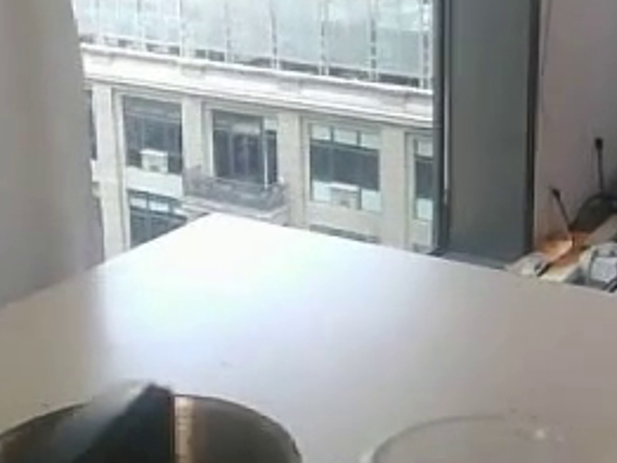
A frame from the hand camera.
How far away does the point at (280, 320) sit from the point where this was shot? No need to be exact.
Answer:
The depth of the point at (280, 320) is 0.7 m.
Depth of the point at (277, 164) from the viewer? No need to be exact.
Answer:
Relative to the camera, the point at (277, 164) sits at a depth of 2.7 m.
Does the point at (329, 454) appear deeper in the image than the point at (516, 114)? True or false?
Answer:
False
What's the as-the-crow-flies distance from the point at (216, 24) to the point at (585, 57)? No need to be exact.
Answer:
From the point at (216, 24) to the point at (585, 57) it is 0.9 m.
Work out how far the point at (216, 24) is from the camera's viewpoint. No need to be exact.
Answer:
The image puts the point at (216, 24) at a depth of 2.7 m.
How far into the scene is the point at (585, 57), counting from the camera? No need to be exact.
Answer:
The distance from the camera to the point at (585, 57) is 2.6 m.
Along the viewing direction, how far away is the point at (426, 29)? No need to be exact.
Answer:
The point at (426, 29) is at a depth of 2.5 m.
